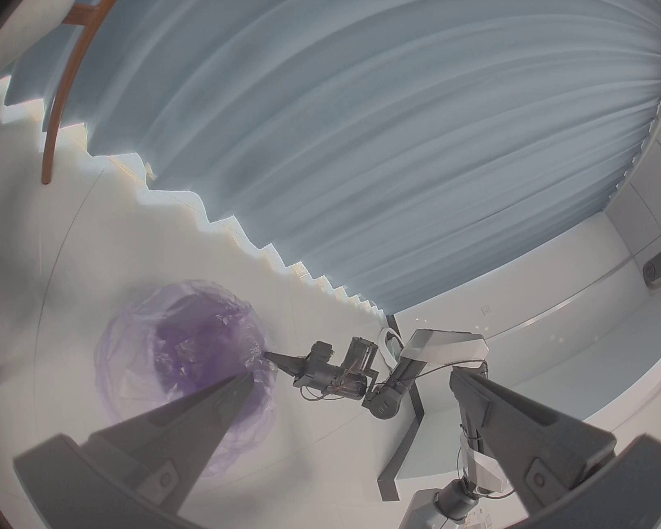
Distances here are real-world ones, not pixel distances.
Pixel (387, 141) and pixel (344, 252) are 0.552 m apart.
A straight line from pixel (349, 459) to pixel (170, 209) would be 1.141 m long.
From the camera's viewpoint, the farther of pixel (349, 459) and pixel (333, 306) is pixel (333, 306).
Pixel (387, 141) has a depth from the camera of 0.559 m.
A string stretched from pixel (493, 335) to pixel (431, 214) would measure 1.449 m.
The distance from the camera to pixel (431, 214) comes out to 0.845 m.
In this image, the depth of pixel (344, 252) is roughly 1.008 m.
